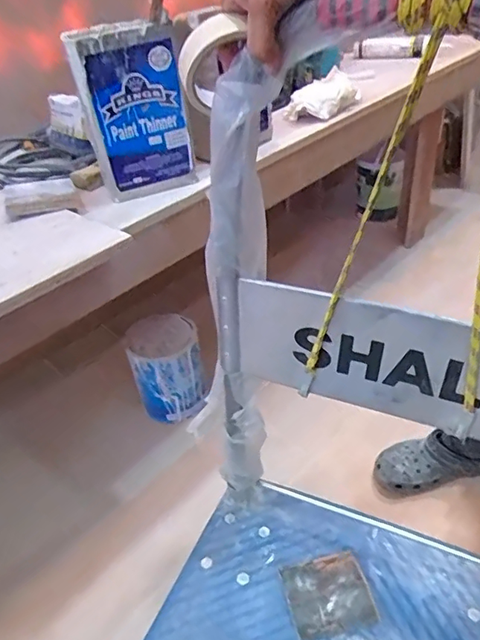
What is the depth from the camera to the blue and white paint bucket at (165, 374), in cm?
117.2
